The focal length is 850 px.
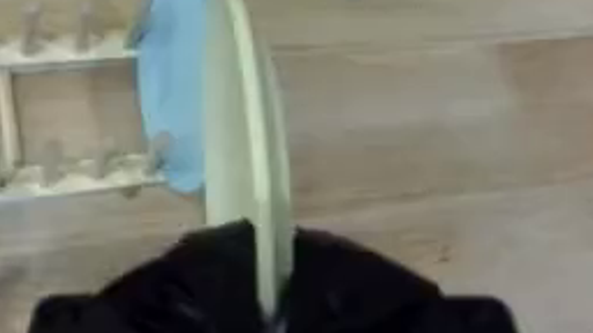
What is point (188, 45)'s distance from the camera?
1.230ft

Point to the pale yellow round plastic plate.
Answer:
(249,153)

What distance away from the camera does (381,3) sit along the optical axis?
50.8cm

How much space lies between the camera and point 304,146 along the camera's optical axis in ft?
1.543

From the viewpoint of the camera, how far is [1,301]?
0.402 m

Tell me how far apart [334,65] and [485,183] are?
0.368 feet

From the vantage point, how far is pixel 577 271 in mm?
505

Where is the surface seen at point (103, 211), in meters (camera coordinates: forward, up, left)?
(0.428, -0.023, 0.099)

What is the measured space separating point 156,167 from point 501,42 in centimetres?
23.7

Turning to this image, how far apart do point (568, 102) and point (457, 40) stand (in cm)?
8.1

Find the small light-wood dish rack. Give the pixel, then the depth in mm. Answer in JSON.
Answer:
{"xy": [49, 107], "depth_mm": 431}

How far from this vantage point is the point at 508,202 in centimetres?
50.2

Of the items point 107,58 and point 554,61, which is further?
point 554,61

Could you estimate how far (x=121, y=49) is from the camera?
17.14 inches

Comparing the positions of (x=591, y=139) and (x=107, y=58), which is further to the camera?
(x=591, y=139)

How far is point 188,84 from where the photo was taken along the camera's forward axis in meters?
0.375

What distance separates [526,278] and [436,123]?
10.4 cm

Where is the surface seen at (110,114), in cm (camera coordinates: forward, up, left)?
(44.0, 2.7, 9.7)
